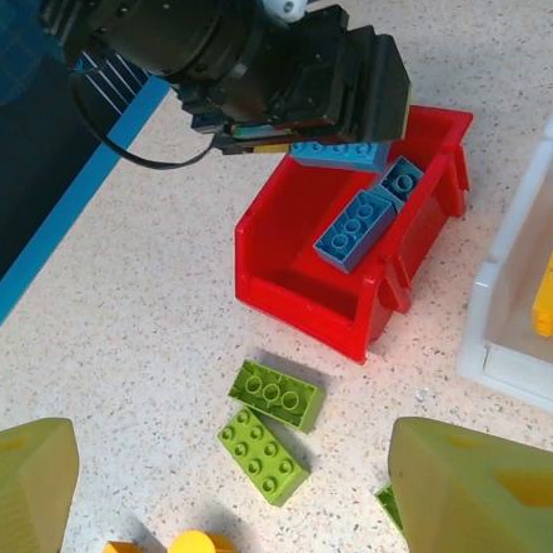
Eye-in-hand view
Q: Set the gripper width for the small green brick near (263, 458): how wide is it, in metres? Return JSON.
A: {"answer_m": 0.030}
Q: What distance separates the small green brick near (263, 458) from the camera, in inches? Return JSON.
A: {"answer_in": 13.3}
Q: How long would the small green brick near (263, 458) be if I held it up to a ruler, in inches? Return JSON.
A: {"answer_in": 2.5}
